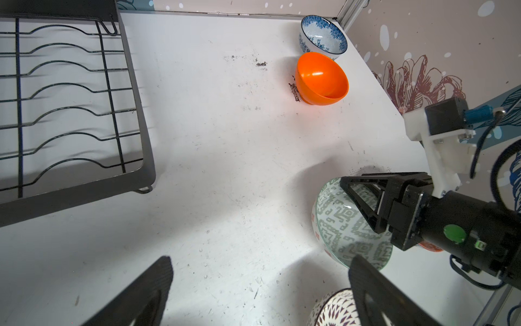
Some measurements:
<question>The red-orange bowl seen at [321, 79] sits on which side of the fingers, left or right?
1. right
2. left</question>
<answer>1. right</answer>
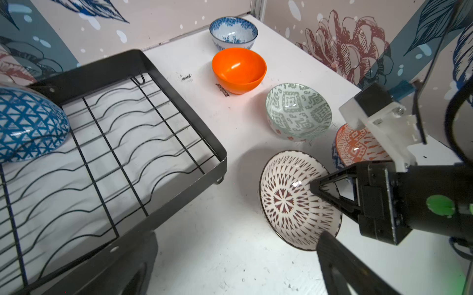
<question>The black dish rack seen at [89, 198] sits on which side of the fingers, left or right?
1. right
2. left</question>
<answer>2. left</answer>
